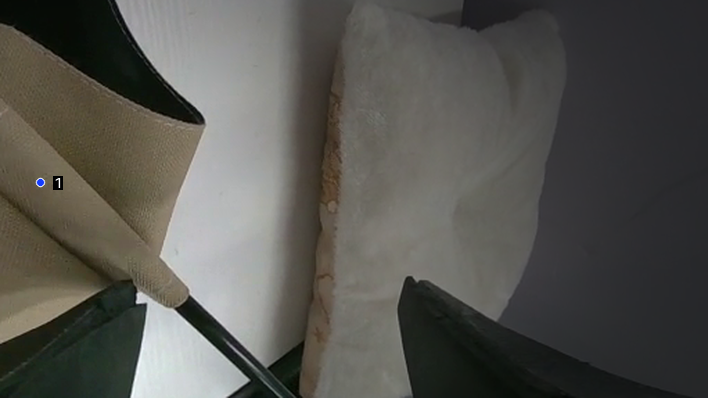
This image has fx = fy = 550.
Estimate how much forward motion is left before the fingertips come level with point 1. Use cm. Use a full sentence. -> The along-axis distance from the fingertips to point 1 works out to 2cm.
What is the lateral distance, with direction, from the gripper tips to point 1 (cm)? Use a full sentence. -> To be in line with point 1, the fingertips should slide 6cm left.
